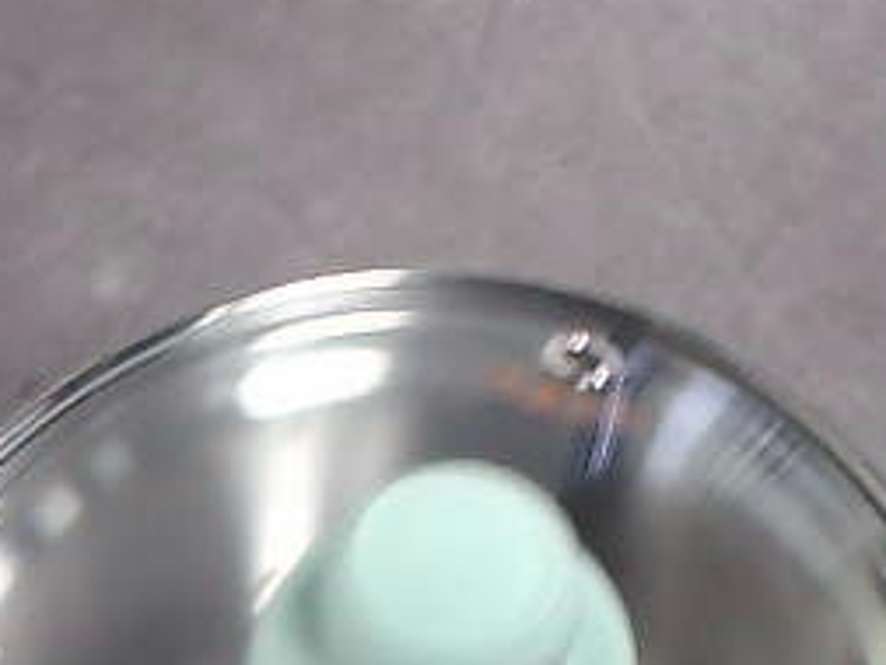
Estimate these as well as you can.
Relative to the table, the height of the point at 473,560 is 18.8 cm.
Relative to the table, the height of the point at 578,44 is 0.0 cm.
